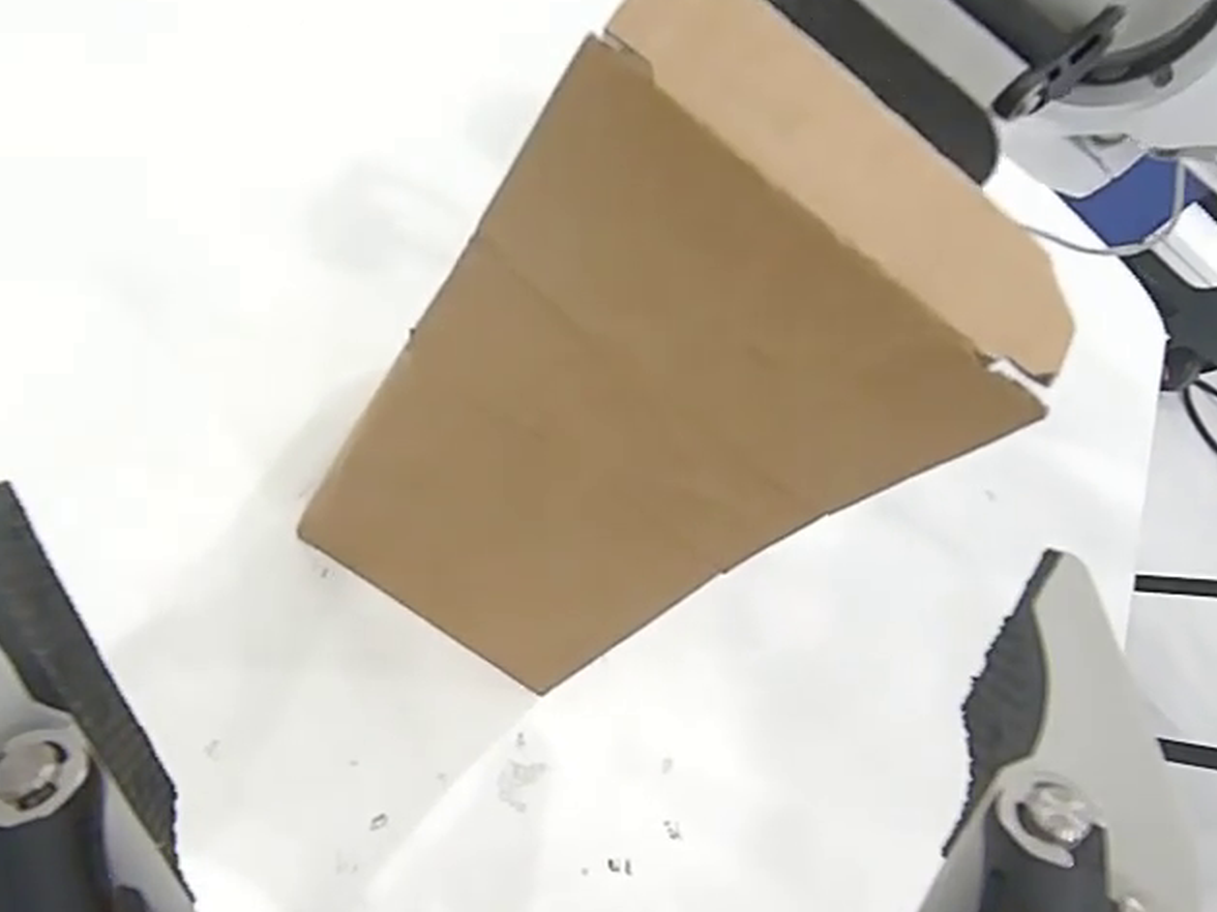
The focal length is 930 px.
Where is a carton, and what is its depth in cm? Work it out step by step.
Location: (678, 368)
Edges: (477, 229), (878, 493)
Apparent size = √((878 − 477)² + (493 − 229)²) = 480 px
Actual size ≈ 7.8 cm
Depth = focal length × actual size ÷ apparent size = 930 × 7.8 ÷ 480 = 15.1 cm
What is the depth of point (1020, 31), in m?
0.182
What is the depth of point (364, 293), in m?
0.292
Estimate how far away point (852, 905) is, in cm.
27.2
